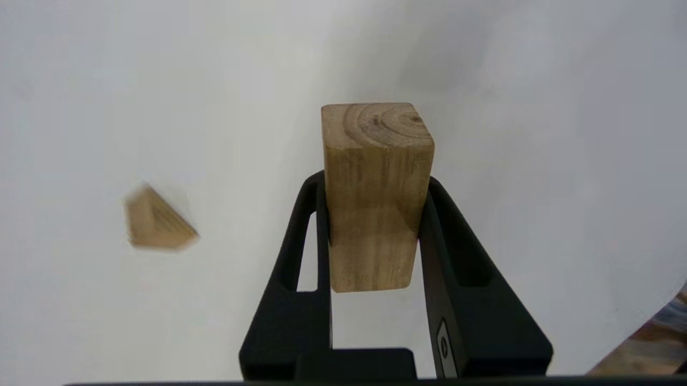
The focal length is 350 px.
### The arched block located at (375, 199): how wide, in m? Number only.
0.028

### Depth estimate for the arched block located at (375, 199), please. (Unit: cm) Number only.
9.8

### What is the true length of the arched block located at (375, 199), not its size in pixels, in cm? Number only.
6.3

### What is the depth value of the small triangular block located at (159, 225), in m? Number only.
0.229

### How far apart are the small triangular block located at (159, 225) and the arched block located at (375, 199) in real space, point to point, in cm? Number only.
18.8

